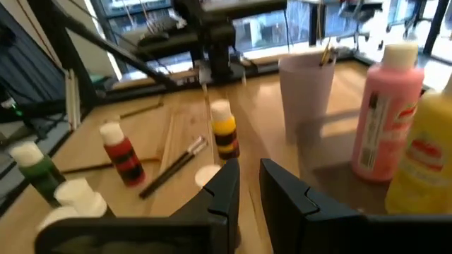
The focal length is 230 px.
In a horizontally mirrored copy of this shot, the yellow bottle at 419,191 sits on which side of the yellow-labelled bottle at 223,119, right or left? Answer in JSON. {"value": "left"}
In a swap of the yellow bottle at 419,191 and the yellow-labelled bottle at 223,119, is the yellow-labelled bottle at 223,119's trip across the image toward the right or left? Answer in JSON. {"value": "right"}
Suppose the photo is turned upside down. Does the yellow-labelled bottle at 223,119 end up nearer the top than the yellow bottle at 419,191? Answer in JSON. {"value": "no"}
